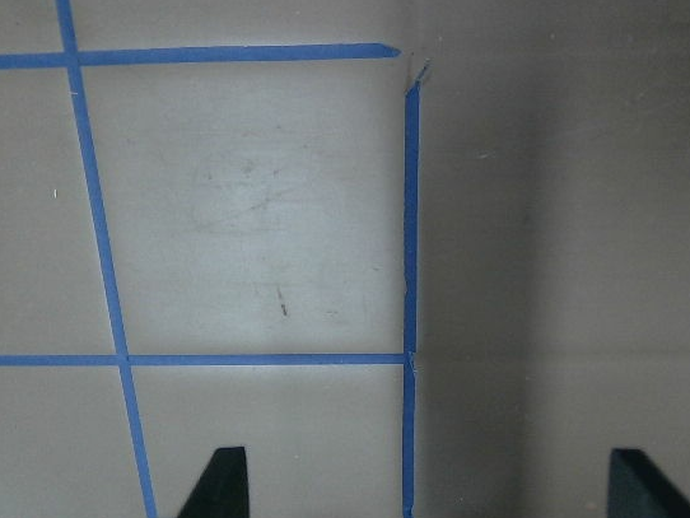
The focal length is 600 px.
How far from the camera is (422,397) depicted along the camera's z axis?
1.632 feet

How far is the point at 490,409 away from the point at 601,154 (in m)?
0.225

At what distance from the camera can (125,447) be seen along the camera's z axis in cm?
53.4

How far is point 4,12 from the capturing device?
0.420 meters

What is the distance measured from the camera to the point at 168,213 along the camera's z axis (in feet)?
1.509

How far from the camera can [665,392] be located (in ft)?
1.581

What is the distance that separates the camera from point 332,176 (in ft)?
1.450

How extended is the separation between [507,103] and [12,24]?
347 millimetres

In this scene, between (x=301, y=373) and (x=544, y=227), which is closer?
(x=544, y=227)

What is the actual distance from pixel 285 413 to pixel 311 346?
68 mm

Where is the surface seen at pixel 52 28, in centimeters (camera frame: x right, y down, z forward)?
(-20.1, -15.9, 42.1)

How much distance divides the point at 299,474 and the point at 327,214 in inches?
9.49

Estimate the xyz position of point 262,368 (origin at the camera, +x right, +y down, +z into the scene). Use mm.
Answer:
(-68, 91, 498)

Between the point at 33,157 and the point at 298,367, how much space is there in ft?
0.842

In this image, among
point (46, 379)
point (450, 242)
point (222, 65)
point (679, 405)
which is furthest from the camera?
point (46, 379)

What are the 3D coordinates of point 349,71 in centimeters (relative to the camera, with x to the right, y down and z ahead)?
(0.3, -13.0, 41.7)

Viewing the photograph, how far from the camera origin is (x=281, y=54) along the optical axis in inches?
16.41

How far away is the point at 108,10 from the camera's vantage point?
16.35 inches

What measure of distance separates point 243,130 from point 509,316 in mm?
249

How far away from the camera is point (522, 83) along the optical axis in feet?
1.351

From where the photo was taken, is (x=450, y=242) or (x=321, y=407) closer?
(x=450, y=242)

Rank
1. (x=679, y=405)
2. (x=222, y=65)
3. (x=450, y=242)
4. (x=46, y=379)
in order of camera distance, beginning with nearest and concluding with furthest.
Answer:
1. (x=222, y=65)
2. (x=450, y=242)
3. (x=679, y=405)
4. (x=46, y=379)

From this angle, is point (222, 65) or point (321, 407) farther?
point (321, 407)
